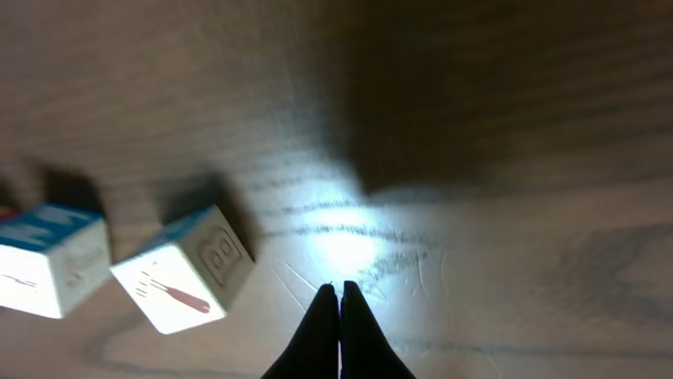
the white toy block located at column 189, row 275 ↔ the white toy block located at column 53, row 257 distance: 0.054 meters
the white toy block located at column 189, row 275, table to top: 0.030 meters
